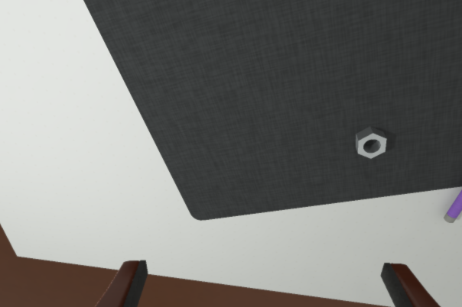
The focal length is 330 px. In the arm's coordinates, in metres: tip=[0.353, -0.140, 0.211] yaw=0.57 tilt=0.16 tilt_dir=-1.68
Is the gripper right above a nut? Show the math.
Nut: pixel (372, 148)
Spot straight below the gripper: (277, 46)
Error right in the picture ≈ 0.127 m
Error up in the picture ≈ -0.118 m
Picture right, in the arm's axes = (cos(yaw), sin(yaw)) = (cos(0.57), sin(0.57)) = (0.842, 0.540)
Picture up, in the arm's axes = (-sin(yaw), cos(yaw)) = (-0.540, 0.842)
Move = error right * picture right + error up * picture up = 0.127 * (0.842, 0.540) + (-0.118) * (-0.540, 0.842) = (0.171, -0.031) m
Target = tip + move = (0.353, -0.140) + (0.171, -0.031) = (0.524, -0.171) m
Length of the move = sqrt(0.171^2 + (-0.031)^2) = 0.174 m
Lined up (within 0.02 m)? 0.174 >= 0.02, so no
